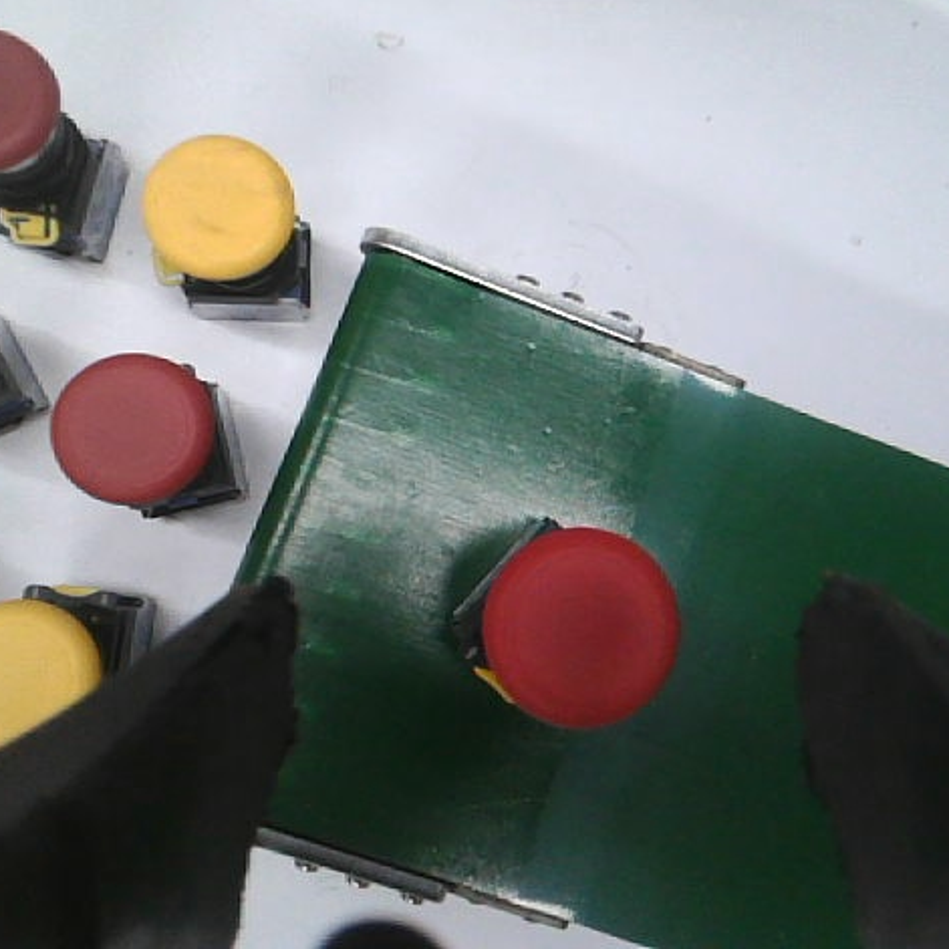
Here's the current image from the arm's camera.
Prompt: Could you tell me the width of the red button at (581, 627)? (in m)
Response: To grasp the red button at (581, 627), the gripper must open about 0.039 m.

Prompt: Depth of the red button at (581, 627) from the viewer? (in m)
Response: From where the picture was taken, the red button at (581, 627) is about 0.189 m away.

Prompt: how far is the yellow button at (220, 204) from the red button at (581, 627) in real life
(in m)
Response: Straight-line distance, the red button at (581, 627) to the yellow button at (220, 204): 0.147 m.

